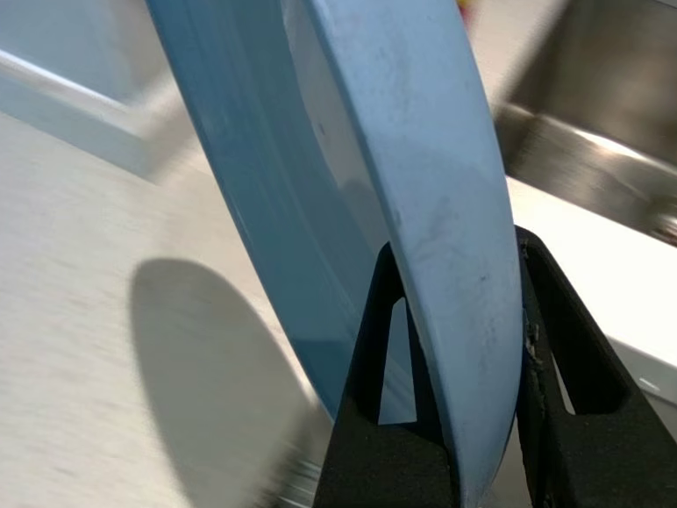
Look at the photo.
The distance from the camera to the spot at pixel x=233, y=254 is 388mm.
The distance from the camera to the spot at pixel x=89, y=373 is 337mm.
The distance from the camera to the spot at pixel x=20, y=168 is 428mm.
The distance from the camera to the spot at pixel x=42, y=169 is 429mm.
The distance from the camera to the spot at pixel x=140, y=223 is 402mm.
